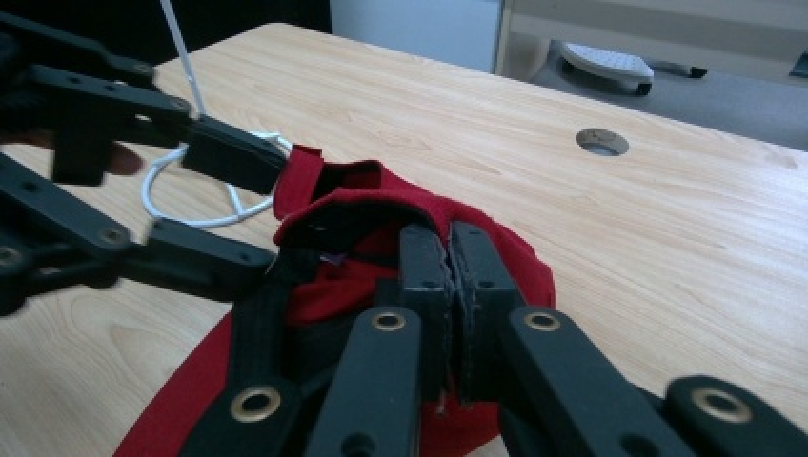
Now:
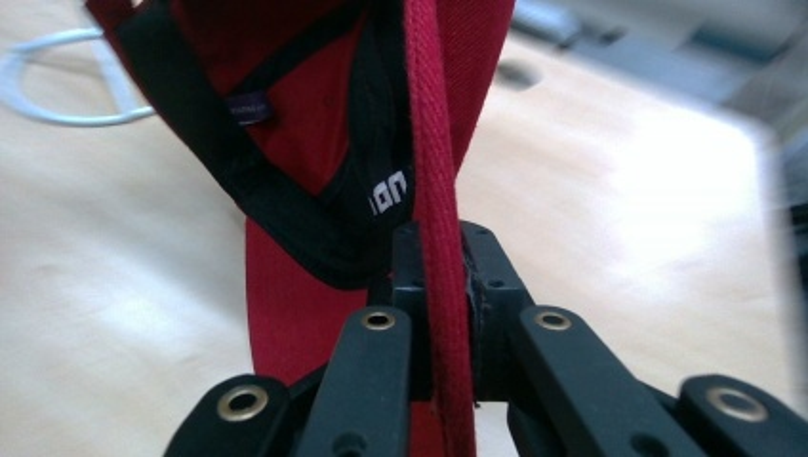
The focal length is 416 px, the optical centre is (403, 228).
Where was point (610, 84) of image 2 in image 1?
[712, 141]
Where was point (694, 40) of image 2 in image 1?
[800, 69]
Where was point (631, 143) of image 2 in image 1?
[750, 208]
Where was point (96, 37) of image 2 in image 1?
hidden
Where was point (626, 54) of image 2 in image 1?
[712, 89]
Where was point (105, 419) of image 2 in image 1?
out of view
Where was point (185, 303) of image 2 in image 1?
hidden
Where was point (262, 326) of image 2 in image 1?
hidden
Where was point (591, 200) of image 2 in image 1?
[712, 279]
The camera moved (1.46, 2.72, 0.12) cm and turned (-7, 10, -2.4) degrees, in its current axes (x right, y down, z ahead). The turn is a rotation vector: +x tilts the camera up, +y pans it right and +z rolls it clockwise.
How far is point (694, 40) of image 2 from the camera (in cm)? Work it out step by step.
In image 1: (800, 69)
Lens distortion: small
With the camera's turn undone = (800, 69) rotated by (7, -10, 2.4) degrees = (701, 49)
Shift in y = 49 - 40 = 9 px, too small to triangulate
Depth by eye ~ 114.0 cm
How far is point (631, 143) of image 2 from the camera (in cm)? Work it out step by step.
In image 1: (750, 208)
Lens distortion: small
With the camera's turn undone = (750, 208) rotated by (7, -10, 2.4) degrees = (646, 173)
Shift in y = 173 - 143 = 30 px
Pixels from centre = 173 - 228 = -55 px
Depth = (focal length * move down - pixels from centre * move ahead) / shift = (416 * 2.72 - (-55) * 0.12) / 30 = (1131.52 - (-6.6)) / 30 = 1138.12 / 30 = 37.9 cm
